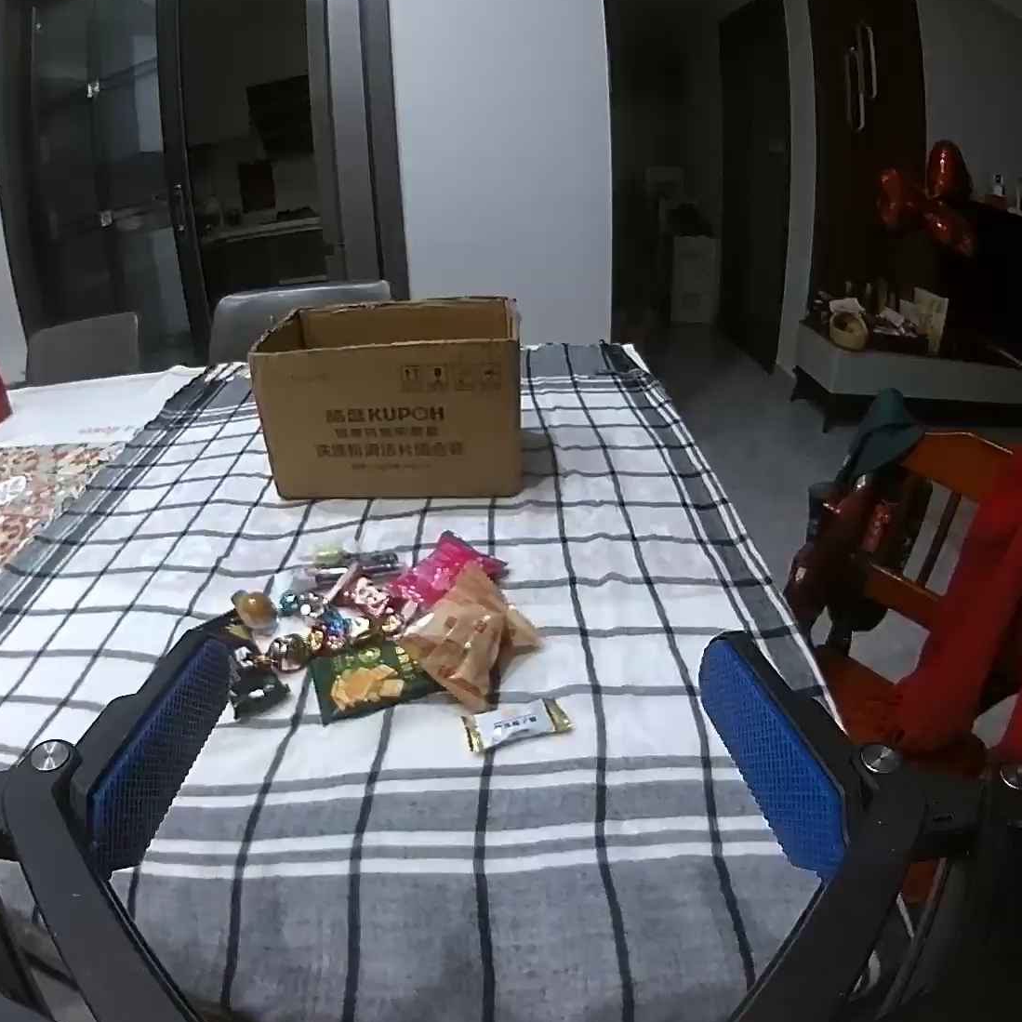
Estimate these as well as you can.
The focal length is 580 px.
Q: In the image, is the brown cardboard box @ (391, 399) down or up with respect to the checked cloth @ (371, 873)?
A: up
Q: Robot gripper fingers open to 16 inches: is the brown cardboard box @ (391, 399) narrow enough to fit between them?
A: Yep.
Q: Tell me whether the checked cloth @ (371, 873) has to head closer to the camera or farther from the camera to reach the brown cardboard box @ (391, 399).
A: farther
